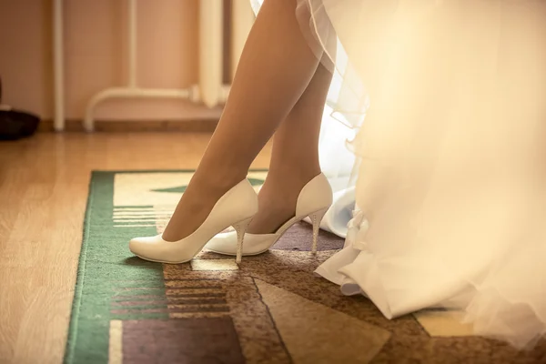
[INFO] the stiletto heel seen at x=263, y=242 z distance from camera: 2.06m
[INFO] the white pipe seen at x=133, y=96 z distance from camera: 3.76m
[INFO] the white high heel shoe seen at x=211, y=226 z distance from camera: 1.97m
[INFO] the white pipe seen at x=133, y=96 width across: 0.03m
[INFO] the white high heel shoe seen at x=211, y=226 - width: 0.09m
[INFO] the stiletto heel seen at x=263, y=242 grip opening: 0.07m
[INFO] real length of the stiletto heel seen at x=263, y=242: 0.23m
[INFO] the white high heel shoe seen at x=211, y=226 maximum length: 0.22m
